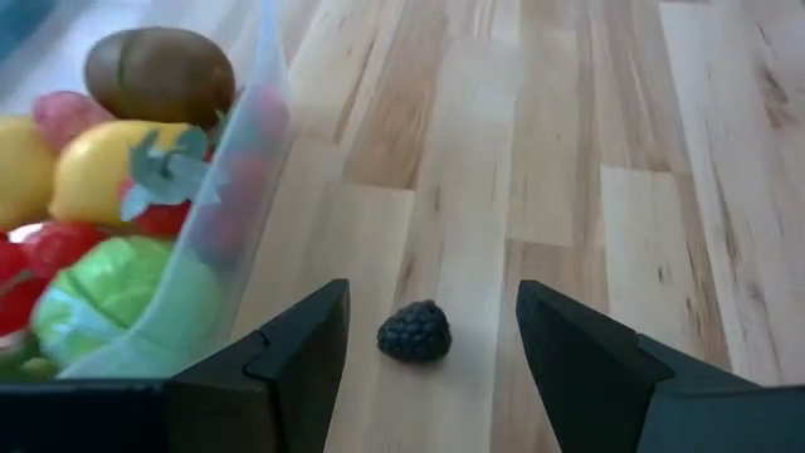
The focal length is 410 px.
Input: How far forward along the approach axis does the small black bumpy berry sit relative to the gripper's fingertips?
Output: 2.5 cm
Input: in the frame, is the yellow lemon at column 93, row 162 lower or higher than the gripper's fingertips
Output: Higher
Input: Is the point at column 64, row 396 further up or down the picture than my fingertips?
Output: Down
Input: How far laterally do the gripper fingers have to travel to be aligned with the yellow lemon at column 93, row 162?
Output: Left 13.0 cm
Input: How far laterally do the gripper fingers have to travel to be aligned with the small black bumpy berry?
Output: Left 0.7 cm
